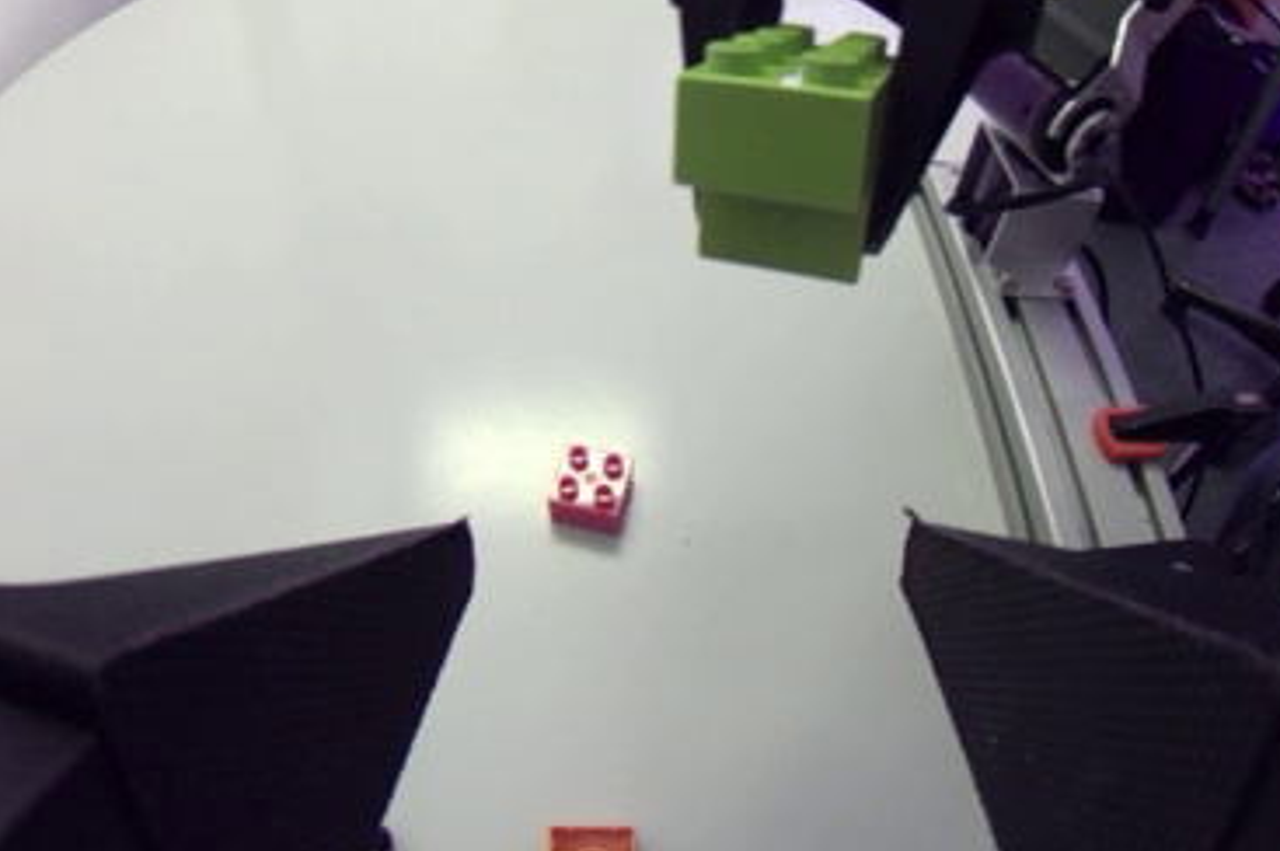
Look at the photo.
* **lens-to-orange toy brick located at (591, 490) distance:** 33.7 cm
